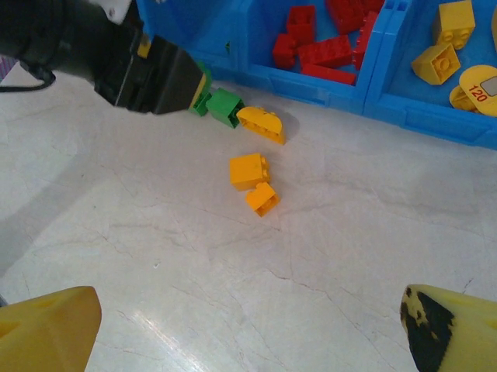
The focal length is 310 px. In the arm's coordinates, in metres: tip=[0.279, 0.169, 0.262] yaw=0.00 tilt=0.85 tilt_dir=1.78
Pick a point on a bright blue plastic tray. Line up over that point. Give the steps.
Bright blue plastic tray: pixel (244, 39)
Going straight down, the gripper lands at: (303, 302)
Gap right in the image ≈ -0.040 m
Gap up in the image ≈ 0.278 m
Image right, in the arm's axes = (cos(yaw), sin(yaw)) = (cos(0.00), sin(0.00)) = (1.000, 0.000)
Image up, in the arm's axes = (-sin(yaw), cos(yaw)) = (0.000, 1.000)
Move = gap right · image right + gap up · image up = -0.040 · (1.000, 0.000) + 0.278 · (0.000, 1.000) = (-0.040, 0.278) m
New position = tip + move = (0.279, 0.169) + (-0.040, 0.278) = (0.239, 0.447) m
Length of the move = √((-0.040)² + 0.278²) = 0.281 m
Lined up already (within 0.02 m)? 0.281 ≥ 0.02, so no
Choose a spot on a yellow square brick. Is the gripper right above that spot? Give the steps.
Yellow square brick: pixel (249, 170)
Going straight down, the gripper lands at: (303, 302)
Gap right in the image ≈ -0.049 m
Gap up in the image ≈ 0.144 m
Image right, in the arm's axes = (cos(yaw), sin(yaw)) = (cos(0.00), sin(0.00)) = (1.000, 0.000)
Image up, in the arm's axes = (-sin(yaw), cos(yaw)) = (0.000, 1.000)
Move = gap right · image right + gap up · image up = -0.049 · (1.000, 0.000) + 0.144 · (0.000, 1.000) = (-0.049, 0.144) m
New position = tip + move = (0.279, 0.169) + (-0.049, 0.144) = (0.230, 0.313) m
Length of the move = √((-0.049)² + 0.144²) = 0.152 m
Lined up (within 0.02 m)? 0.152 ≥ 0.02, so no
